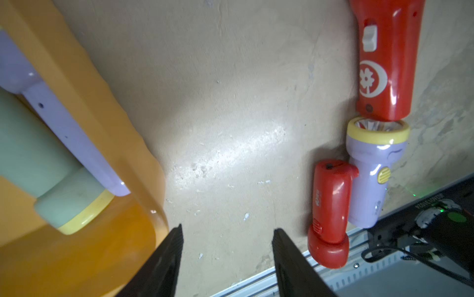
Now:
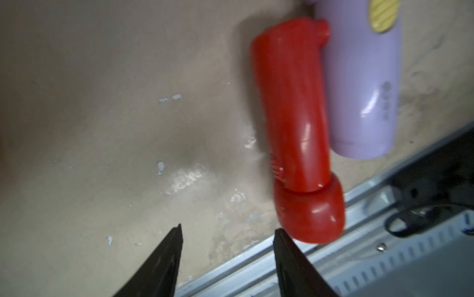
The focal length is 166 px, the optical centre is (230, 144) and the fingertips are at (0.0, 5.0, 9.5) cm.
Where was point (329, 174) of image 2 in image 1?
[344, 236]
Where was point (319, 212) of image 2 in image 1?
[335, 253]
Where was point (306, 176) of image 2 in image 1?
[333, 235]
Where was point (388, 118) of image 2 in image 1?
[376, 214]
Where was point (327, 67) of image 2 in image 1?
[353, 186]
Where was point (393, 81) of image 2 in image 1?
[382, 201]
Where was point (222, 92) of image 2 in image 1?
[292, 181]
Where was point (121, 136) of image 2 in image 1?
[230, 199]
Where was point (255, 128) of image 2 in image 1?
[304, 199]
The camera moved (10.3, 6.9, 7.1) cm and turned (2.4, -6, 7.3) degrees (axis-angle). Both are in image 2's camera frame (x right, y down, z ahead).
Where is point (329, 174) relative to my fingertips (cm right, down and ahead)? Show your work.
Match in image 1: (344, 236)
Lens distortion: small, but non-square pixels can throw off triangulation
Depth by eye ≈ 10.9 cm
Right of the camera ≈ 6.6 cm
Down from the camera ≈ 1.8 cm
Offset = (right, down, depth) − fingertips = (6.6, 1.8, 10.9) − (0.0, 5.0, 9.5) = (6.6, -3.2, 1.4) cm
Would closing now pinch that exact spot? no
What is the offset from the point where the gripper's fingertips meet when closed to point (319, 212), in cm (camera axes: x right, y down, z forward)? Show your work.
Match in image 1: (335, 253)
Lens distortion: small
Corrected for the turn = (335, 253) rotated by (-2.4, 6, -7.3) degrees = (380, 256)
Parallax in x = 380 − 319 = 61 px
Pixels from centre = 380 − 230 = 150 px
Depth = (focal length × move right − pixels from centre × move ahead) / parallax = (166 × 10.3 − 150 × 7.1) / 61 = (1709.8 − 1065) / 61 = 644.8 / 61 = 10.6 cm
Right of the camera ≈ 5.7 cm
Down from the camera ≈ 4.1 cm
Offset = (right, down, depth) − fingertips = (5.7, 4.1, 10.6) − (0.0, 5.0, 9.5) = (5.7, -0.9, 1.1) cm
Would closing now pinch that exact spot? no
